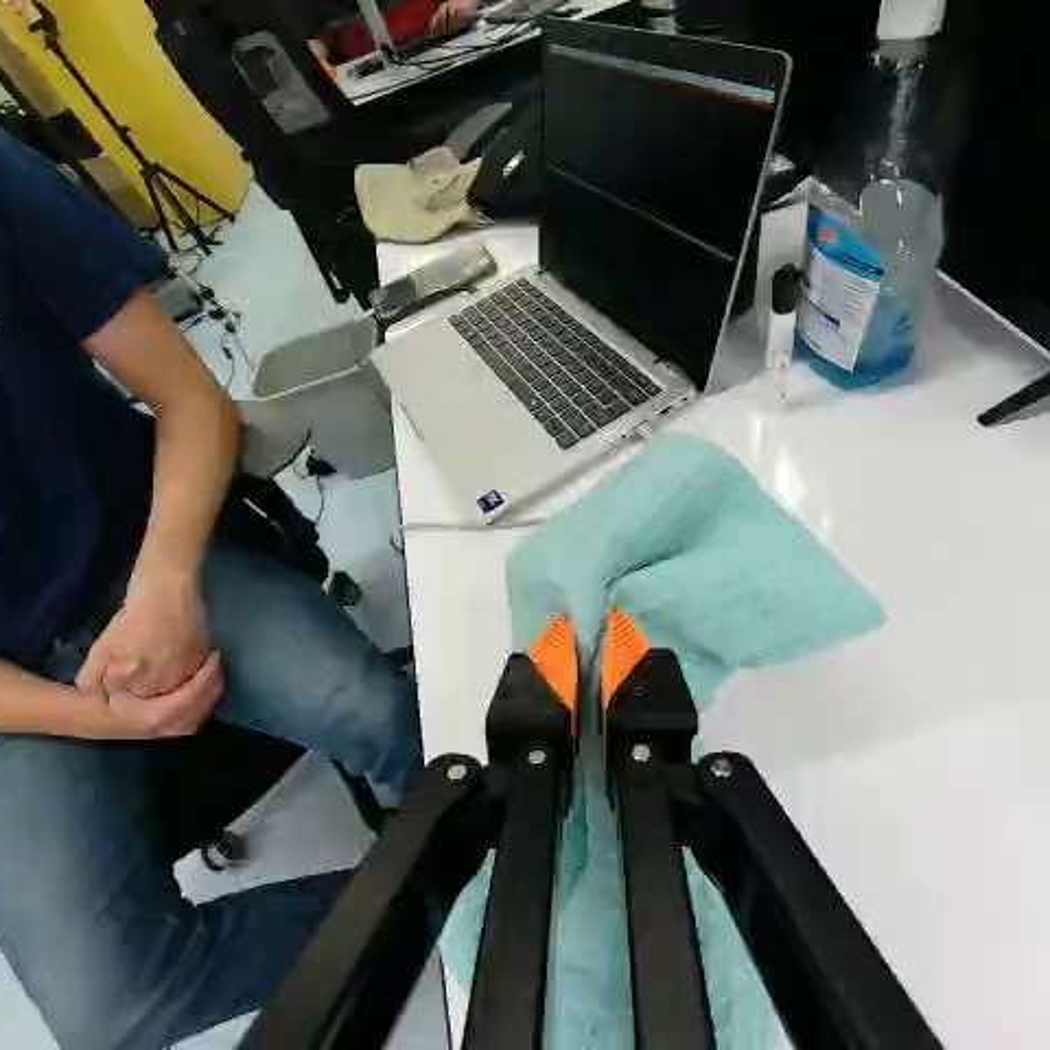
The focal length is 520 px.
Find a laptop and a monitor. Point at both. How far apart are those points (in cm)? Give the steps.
Laptop: pixel (587, 344), depth: about 50.8 cm
Monitor: pixel (659, 121), depth: about 39.3 cm
Gap across the image: about 13.7 cm
Depth gap = 50.8 - 39.3 = 11.5 cm
Distance = sqrt(gap across the image^2 + depth gap^2) = sqrt(13.7^2 + 11.5^2) = 17.9 cm
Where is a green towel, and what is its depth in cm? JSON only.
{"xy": [674, 541], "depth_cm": 21.7}
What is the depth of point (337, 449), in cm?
155.6
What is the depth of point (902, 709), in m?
0.29
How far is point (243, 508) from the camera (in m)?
0.82
